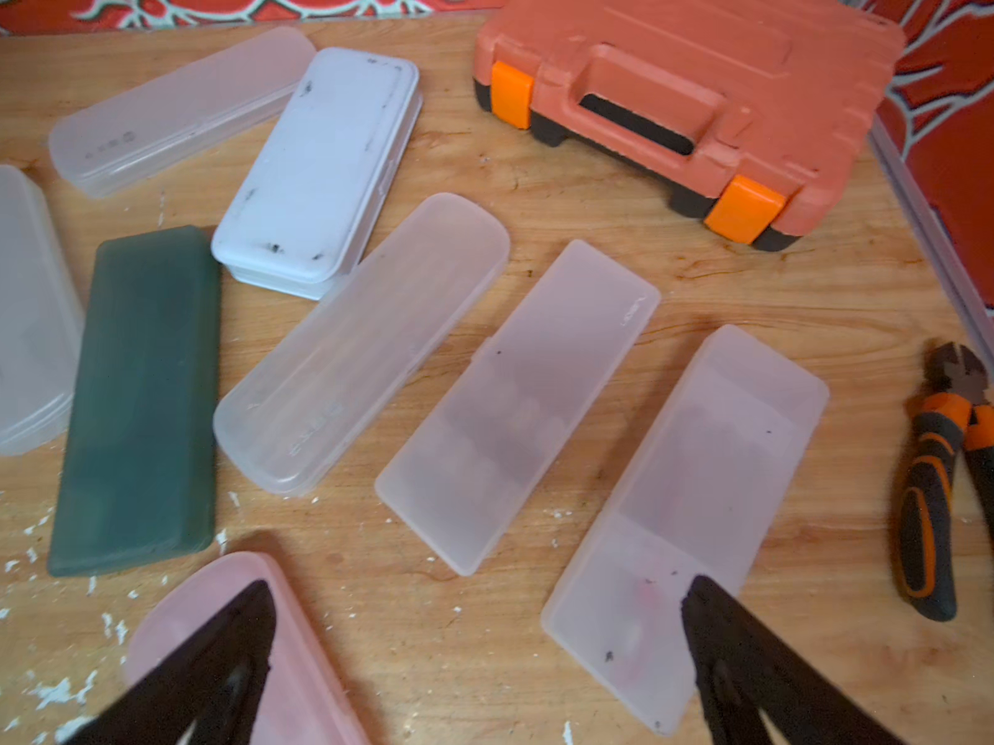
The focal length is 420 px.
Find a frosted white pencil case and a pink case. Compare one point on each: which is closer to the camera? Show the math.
Frosted white pencil case: at (297, 223), depth ≈ 28.5 cm
Pink case: at (305, 715), depth ≈ 20.2 cm
Compare the depths: 20.2 < 28.5
Closer: pink case
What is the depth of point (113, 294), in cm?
27.6
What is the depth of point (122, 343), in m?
0.26
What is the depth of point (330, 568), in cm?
23.2
